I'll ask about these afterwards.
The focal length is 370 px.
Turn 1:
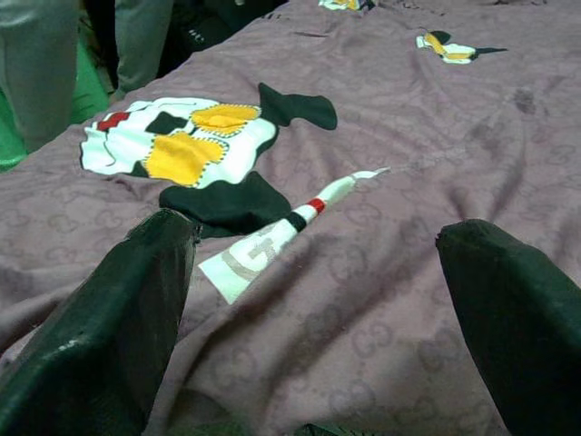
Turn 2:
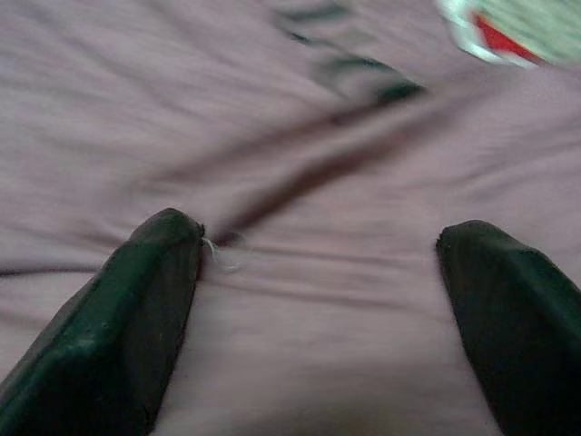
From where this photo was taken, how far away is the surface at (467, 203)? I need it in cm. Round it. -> 12 cm
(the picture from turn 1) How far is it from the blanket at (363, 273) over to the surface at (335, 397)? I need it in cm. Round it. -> 5 cm
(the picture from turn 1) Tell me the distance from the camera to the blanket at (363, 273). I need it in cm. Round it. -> 15 cm
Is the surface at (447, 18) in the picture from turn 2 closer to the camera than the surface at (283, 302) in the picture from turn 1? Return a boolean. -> false
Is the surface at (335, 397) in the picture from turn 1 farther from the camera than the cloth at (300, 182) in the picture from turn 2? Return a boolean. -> true
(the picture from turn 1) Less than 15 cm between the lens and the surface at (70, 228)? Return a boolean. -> false
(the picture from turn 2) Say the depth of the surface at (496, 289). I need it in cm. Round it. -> 7 cm
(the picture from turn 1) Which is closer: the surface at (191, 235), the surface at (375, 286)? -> the surface at (191, 235)
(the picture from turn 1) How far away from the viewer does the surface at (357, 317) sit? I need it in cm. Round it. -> 14 cm
